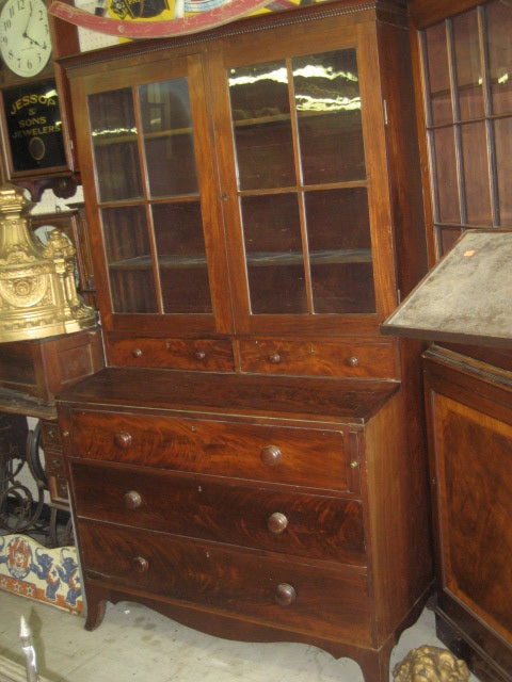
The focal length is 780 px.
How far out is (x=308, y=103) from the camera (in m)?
2.44

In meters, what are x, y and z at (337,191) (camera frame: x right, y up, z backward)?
(0.26, 0.47, -2.46)

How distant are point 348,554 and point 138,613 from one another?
1137 millimetres

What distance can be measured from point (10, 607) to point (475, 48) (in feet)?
8.98

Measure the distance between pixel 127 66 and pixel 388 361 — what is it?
135cm

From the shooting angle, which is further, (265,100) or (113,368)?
(113,368)

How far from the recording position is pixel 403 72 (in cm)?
248

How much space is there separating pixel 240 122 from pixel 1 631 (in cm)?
214

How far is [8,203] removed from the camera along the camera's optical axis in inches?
122

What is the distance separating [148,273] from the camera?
2.88 m

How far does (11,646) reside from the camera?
2949 mm

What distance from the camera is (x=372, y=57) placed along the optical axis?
7.55 ft

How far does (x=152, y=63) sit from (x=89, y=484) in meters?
1.50

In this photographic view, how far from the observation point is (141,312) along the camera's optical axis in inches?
115

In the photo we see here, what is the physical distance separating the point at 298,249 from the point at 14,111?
60.0 inches

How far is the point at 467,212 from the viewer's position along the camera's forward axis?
2518 millimetres

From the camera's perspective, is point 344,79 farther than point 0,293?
No

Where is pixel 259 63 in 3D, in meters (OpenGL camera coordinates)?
(0.01, 0.88, -2.46)

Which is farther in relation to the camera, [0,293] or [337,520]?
[0,293]

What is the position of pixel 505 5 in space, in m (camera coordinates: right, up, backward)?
(0.70, 0.95, -2.20)

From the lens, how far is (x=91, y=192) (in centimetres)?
290
